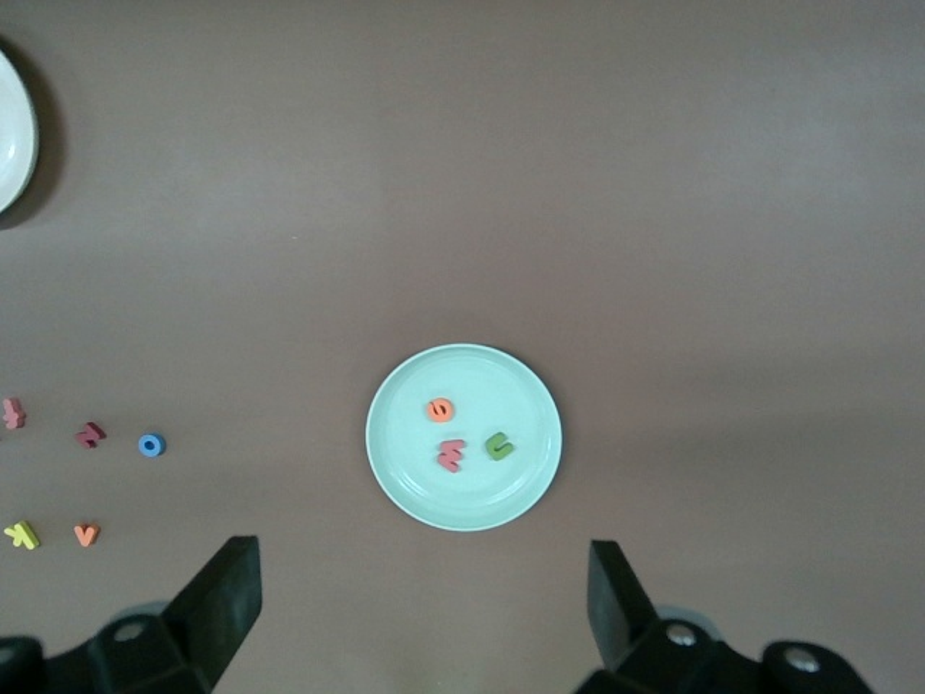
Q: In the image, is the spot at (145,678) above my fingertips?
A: No
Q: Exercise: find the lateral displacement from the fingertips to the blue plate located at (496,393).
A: Right 46 mm
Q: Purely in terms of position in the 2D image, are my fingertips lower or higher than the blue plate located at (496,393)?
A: Lower
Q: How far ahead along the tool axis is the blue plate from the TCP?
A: About 410 mm
